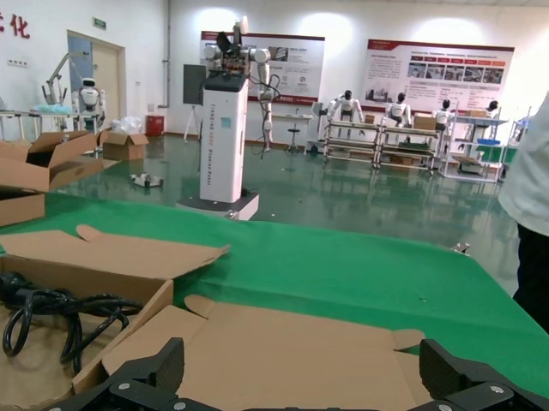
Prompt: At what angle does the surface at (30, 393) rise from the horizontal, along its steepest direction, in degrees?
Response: 6

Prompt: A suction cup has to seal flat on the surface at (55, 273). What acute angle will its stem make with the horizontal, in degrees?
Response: 9

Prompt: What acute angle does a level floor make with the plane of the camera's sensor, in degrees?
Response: 72

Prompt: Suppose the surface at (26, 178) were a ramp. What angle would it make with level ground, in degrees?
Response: 82

